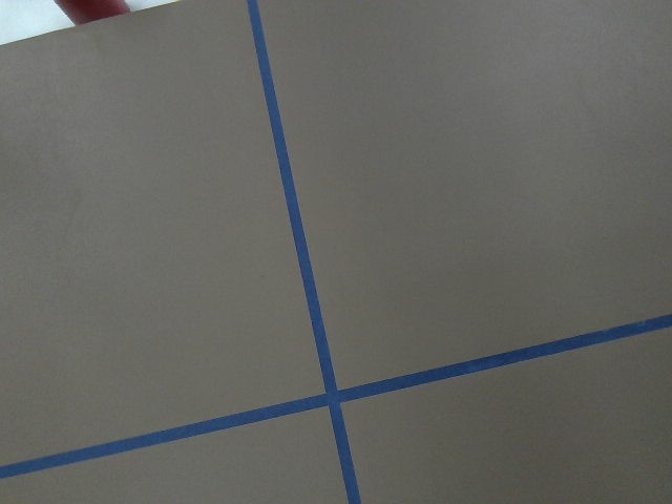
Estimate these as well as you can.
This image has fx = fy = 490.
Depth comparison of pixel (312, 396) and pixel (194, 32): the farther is pixel (194, 32).
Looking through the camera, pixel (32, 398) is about 42.1 centimetres away.
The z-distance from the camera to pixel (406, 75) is 45.5 centimetres.
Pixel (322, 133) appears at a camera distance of 44.9 centimetres.
